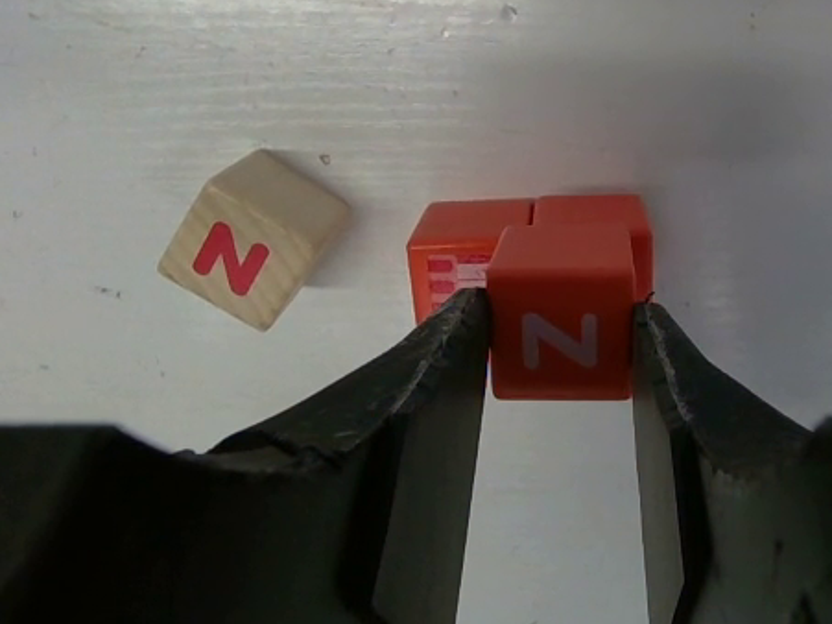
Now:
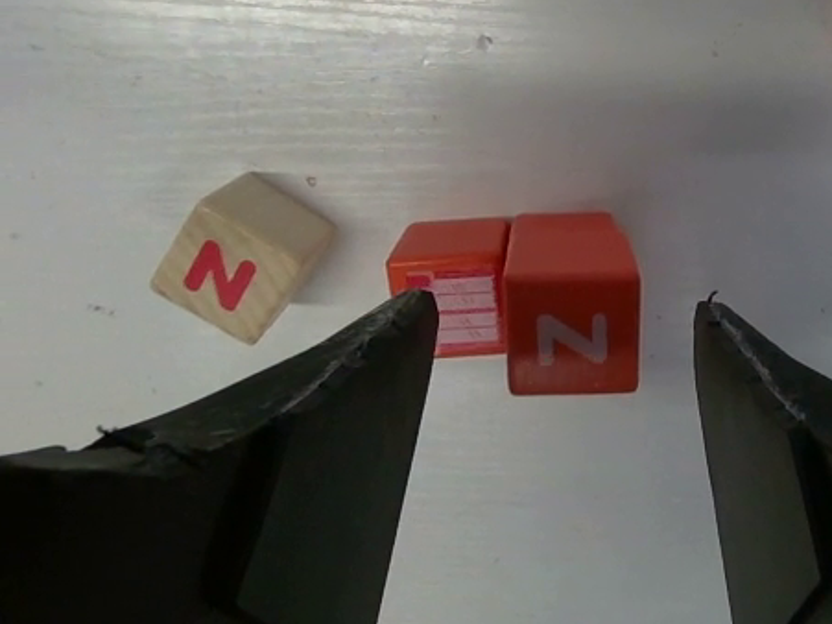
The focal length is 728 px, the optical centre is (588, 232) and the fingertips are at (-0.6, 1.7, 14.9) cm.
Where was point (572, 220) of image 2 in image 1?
[595, 203]
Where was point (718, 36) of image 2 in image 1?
[756, 7]
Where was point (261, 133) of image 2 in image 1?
[271, 109]
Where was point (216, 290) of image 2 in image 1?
[227, 274]
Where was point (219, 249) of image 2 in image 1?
[229, 231]
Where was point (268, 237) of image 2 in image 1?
[280, 219]
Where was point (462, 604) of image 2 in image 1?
[479, 592]
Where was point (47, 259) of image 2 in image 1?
[50, 239]
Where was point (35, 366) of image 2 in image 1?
[40, 349]
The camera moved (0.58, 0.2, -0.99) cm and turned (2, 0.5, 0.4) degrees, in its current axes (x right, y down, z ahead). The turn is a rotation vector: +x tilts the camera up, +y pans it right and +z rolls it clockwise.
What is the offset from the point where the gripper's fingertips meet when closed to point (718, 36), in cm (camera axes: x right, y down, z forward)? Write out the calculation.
Same point in image 1: (756, 7)
Lens distortion: small
With the camera's turn undone = (756, 7) rotated by (-2, -0.5, -0.4) degrees = (746, 34)
Disparity in x = 746 - 718 = 28 px
Pixels from centre = 746 - 588 = 158 px
Depth = (focal length * move right - pixels from centre * move ahead) / disparity = (728 * 0.58 - 158 * (-0.99)) / 28 = (422.24 - (-156.42)) / 28 = 578.66 / 28 = 20.7 cm
Right of the camera = (x - centre x) * depth / focal length = (718 - 588) * 20.7 / 728 = 3.7 cm
Down from the camera = (y - centre y) * depth / focal length = (36 - 232) * 20.7 / 728 = -5.6 cm
From the fingertips = (right, down, depth) - fingertips = (3.7, -5.6, 20.7) - (-0.6, 1.7, 14.9) = (4.3, -7.3, 5.8) cm
Would the fingertips close on that exact spot? no
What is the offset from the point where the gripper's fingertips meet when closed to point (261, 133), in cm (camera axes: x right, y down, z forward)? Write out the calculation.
Same point in image 1: (271, 109)
Lens distortion: small
With the camera's turn undone = (271, 109) rotated by (-2, -0.5, -0.4) degrees = (264, 137)
Disparity in y = 137 - 133 = 4 px, too small to triangulate
Depth by eye ≈ 20.2 cm
Right of the camera = (x - centre x) * depth / focal length = (261 - 588) * 20.2 / 728 = -9.1 cm
Down from the camera = (y - centre y) * depth / focal length = (133 - 232) * 20.2 / 728 = -2.7 cm
From the fingertips = (right, down, depth) - fingertips = (-9.1, -2.7, 20.2) - (-0.6, 1.7, 14.9) = (-8.5, -4.4, 5.3) cm
Would the fingertips close on that exact spot? no
